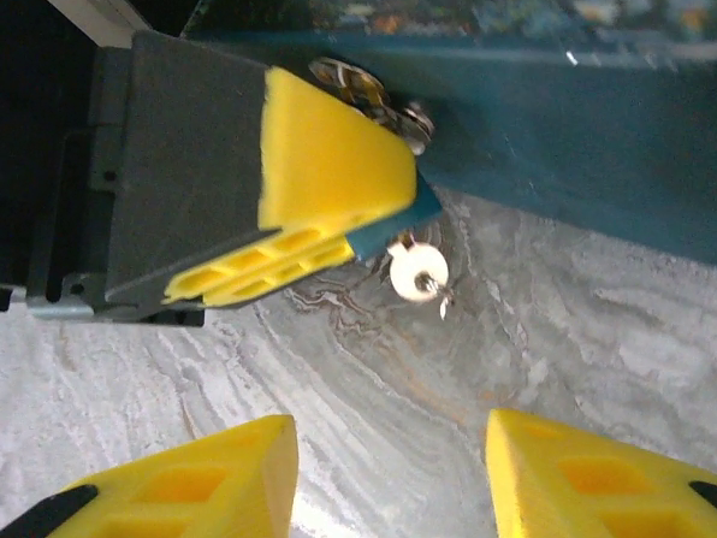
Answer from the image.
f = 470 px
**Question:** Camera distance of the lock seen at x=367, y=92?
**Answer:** Roughly 0.112 m

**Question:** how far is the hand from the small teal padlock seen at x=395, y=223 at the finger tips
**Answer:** Roughly 0.048 m

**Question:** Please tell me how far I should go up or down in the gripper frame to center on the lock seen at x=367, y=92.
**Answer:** Up: 0.060 m

